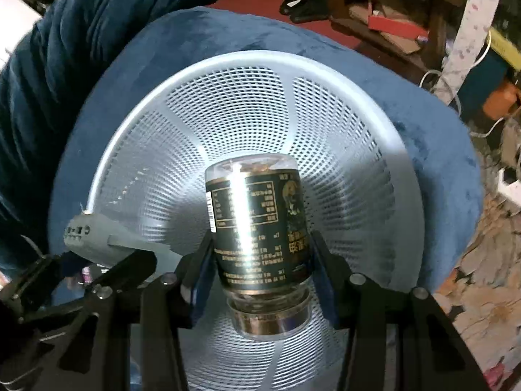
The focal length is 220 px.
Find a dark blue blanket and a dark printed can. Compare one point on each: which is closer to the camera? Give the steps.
Dark blue blanket: at (179, 38), depth ≈ 31.8 cm
Dark printed can: at (256, 210), depth ≈ 8.8 cm
Comparison: 8.8 < 31.8
Closer to the camera: dark printed can
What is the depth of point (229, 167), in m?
0.09
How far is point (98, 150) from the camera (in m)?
0.34
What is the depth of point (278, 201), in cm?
8.9
